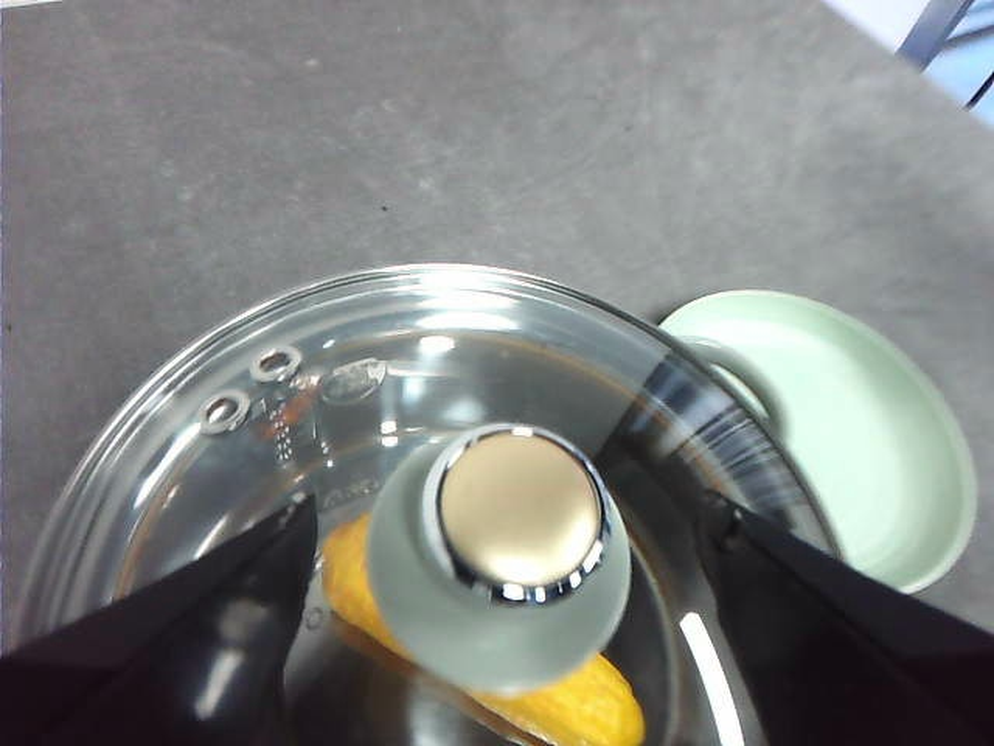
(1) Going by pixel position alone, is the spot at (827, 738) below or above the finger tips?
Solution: below
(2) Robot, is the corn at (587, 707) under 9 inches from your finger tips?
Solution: yes
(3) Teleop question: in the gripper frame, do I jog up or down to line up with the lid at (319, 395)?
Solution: down
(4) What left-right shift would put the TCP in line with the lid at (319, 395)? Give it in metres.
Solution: left: 0.070 metres
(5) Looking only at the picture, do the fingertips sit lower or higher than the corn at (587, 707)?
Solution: higher
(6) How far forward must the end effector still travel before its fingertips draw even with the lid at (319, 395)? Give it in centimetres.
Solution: 12.8 centimetres
